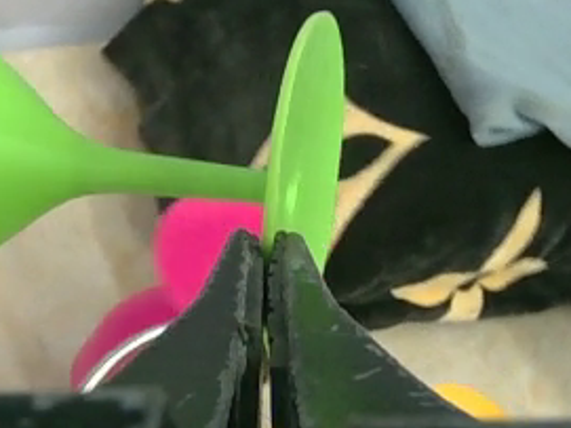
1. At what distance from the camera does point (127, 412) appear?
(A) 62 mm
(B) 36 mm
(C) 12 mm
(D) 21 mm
(B)
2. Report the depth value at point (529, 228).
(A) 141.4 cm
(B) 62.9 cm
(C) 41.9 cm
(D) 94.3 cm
(B)
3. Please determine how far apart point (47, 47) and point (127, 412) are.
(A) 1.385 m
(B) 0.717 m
(B)
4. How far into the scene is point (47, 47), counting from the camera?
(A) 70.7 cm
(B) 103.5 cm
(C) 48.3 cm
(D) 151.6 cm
(A)
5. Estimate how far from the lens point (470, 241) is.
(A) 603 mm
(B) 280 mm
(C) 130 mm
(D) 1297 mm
(A)
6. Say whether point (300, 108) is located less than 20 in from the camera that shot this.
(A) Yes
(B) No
(A)
